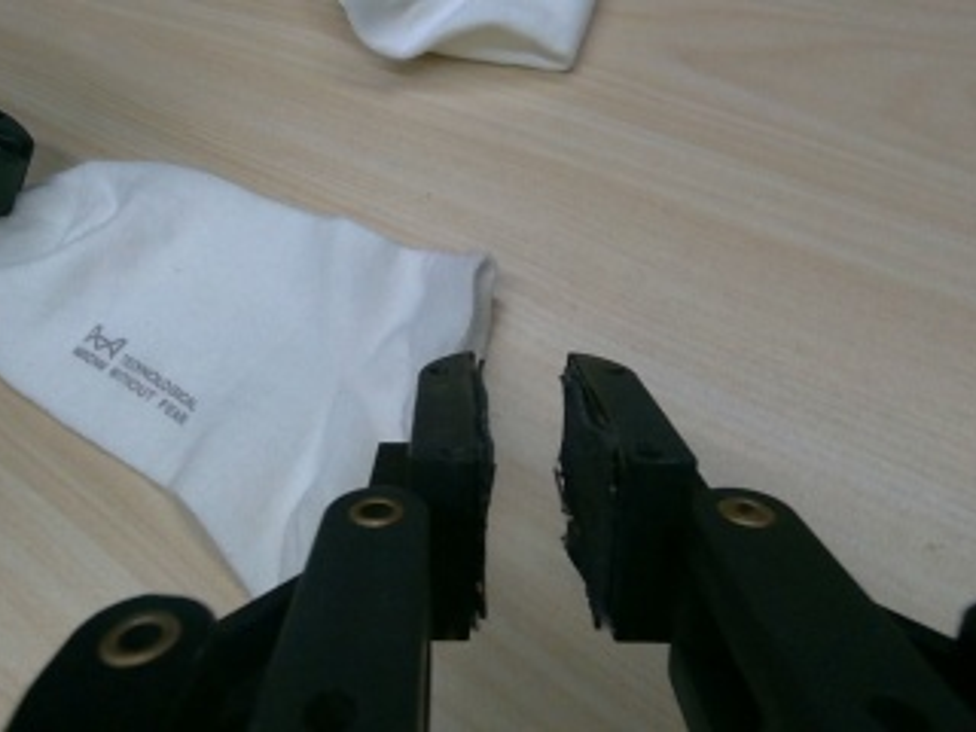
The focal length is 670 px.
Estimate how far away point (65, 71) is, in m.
0.240
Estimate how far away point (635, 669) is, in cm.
12.3
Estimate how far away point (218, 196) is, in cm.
19.4
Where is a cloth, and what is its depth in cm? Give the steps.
Location: (501, 32)
Edges: (358, 35), (584, 35)
Apparent span = 584 - 358 = 226 px
True span ≈ 6.8 cm
Depth = focal length · true span / apparent span = 670 · 6.8 / 226 = 20.2 cm
